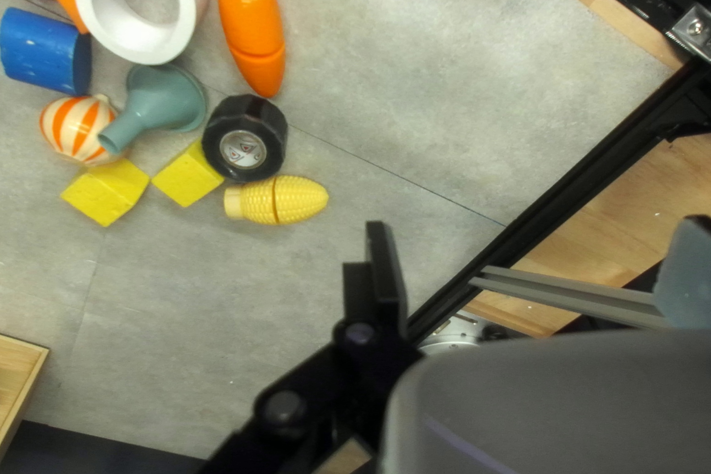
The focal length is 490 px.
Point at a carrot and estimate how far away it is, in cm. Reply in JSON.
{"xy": [255, 34], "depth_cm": 27.9}
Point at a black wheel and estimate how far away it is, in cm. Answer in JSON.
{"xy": [246, 140], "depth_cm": 33.0}
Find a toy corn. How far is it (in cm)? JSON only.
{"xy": [279, 200], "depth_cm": 36.2}
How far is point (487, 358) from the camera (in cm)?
7.9
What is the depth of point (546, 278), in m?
0.359
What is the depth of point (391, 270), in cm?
12.1
